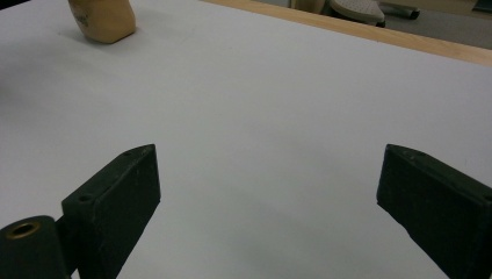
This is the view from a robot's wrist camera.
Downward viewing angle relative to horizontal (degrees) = 48
